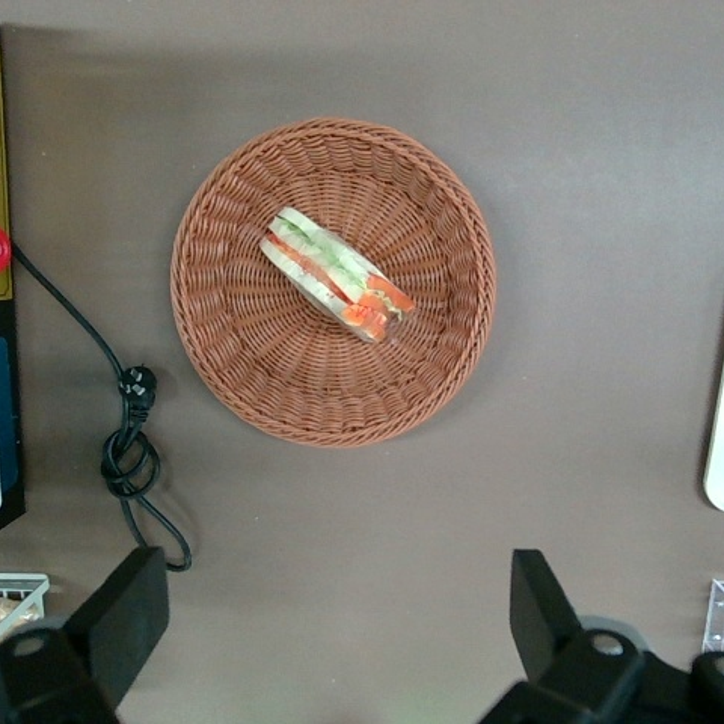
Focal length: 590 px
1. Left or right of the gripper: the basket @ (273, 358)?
Left, that's it.
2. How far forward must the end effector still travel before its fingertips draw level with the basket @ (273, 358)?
About 16.6 in.
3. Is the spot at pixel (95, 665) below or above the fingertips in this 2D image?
The spot at pixel (95, 665) appears below the fingertips in the 2D image.
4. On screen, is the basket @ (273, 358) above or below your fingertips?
In the photo, the basket @ (273, 358) is above the fingertips.
